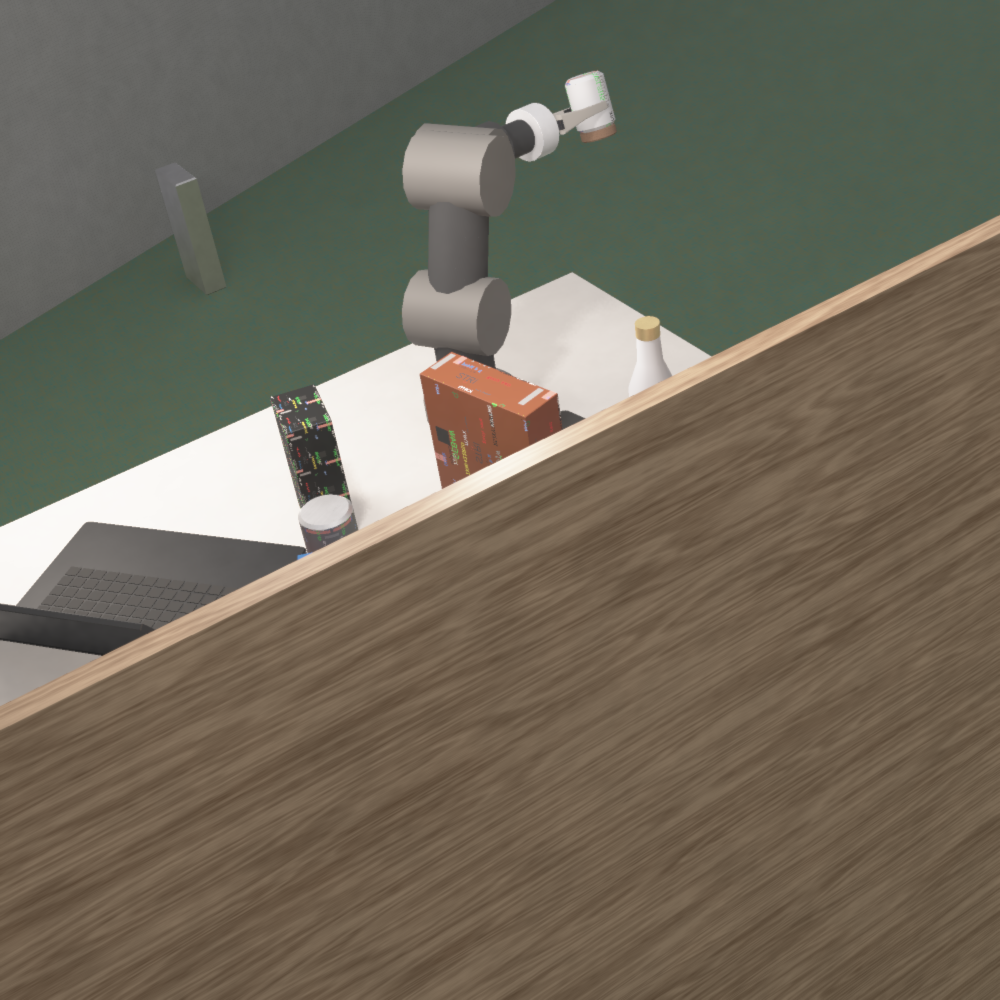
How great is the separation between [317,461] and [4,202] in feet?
9.029

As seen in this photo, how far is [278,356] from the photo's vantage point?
4.074 meters

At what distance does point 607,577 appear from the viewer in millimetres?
1109

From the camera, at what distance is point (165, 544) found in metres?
1.959

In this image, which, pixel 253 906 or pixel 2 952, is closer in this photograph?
pixel 2 952

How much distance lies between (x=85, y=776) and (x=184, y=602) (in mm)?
942

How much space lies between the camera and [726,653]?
1.233 meters

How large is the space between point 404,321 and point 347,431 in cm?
20.4

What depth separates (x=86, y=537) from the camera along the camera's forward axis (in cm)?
199.4

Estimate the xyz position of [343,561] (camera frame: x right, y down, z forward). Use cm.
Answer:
(-10.0, 3.9, 96.2)

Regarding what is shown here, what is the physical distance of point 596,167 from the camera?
4.734 metres

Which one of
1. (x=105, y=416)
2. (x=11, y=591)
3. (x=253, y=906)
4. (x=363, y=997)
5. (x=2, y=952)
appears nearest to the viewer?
(x=2, y=952)

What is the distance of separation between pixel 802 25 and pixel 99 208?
2.604 meters

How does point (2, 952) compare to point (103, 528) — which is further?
point (103, 528)

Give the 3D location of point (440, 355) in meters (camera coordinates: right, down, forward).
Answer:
(-0.081, -0.196, 2.042)

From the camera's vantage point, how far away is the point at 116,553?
195.7 centimetres

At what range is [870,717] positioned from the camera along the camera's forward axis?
1404 mm

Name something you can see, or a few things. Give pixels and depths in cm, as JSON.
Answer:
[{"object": "laptop", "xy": [132, 585], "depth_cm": 189.8}, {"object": "box", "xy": [309, 444], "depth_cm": 185.1}]
